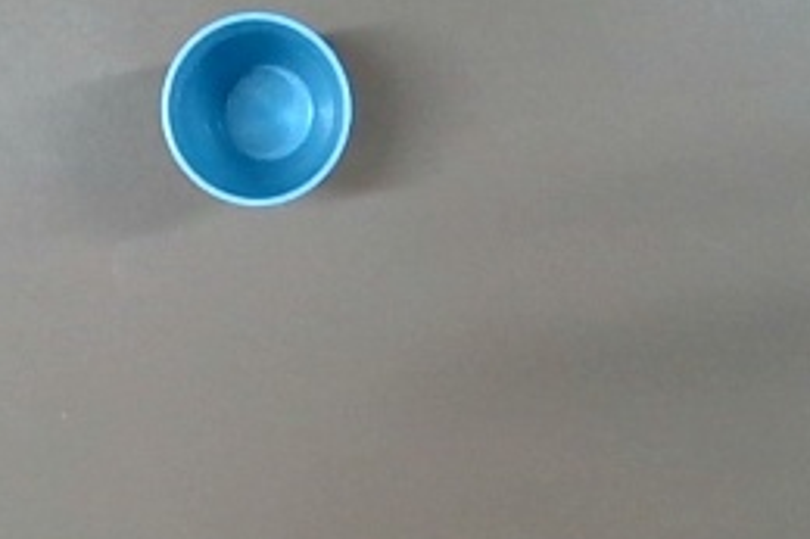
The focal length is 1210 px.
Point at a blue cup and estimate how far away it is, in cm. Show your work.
Location: (257, 95)
Endpoints: (257, 14), (257, 204)
Apparent size = 204 - 14 = 190 px
Actual size: about 8.2 cm
Depth = focal length * actual size / apparent size = 1210 * 8.2 / 190 = 52.2 cm
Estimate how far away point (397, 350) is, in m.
0.61
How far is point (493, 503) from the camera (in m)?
0.62
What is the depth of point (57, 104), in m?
0.60
